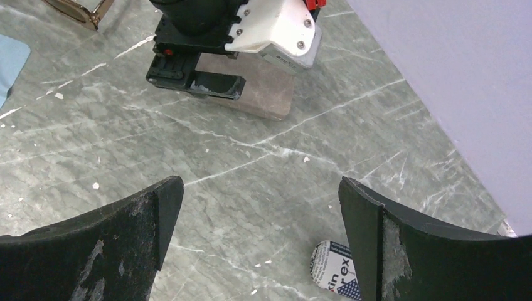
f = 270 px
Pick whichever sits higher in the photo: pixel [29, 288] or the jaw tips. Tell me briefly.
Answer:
The jaw tips are higher in the photo.
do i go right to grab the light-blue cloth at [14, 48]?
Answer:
Nope
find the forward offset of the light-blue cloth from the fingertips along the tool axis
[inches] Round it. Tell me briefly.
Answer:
Around 8 inches forward.
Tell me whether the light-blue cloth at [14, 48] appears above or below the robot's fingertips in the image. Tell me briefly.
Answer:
In the image, the light-blue cloth at [14, 48] is above the robot's fingertips.
